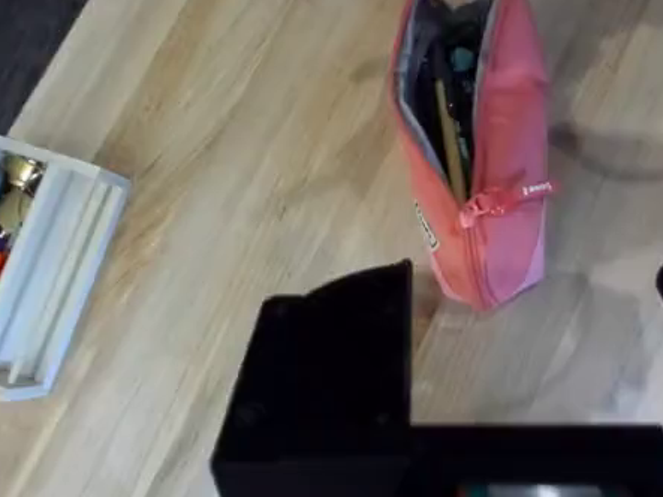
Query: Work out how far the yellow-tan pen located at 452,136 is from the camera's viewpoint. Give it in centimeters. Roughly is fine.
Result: About 39 cm.
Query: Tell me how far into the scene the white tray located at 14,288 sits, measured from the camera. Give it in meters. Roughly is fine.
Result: Depth: 0.42 m.
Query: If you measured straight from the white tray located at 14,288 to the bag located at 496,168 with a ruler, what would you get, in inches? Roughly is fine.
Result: About 15 in.
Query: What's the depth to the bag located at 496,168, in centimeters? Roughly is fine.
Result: 34 cm, roughly.
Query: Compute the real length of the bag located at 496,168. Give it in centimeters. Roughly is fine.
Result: Around 22 cm long.
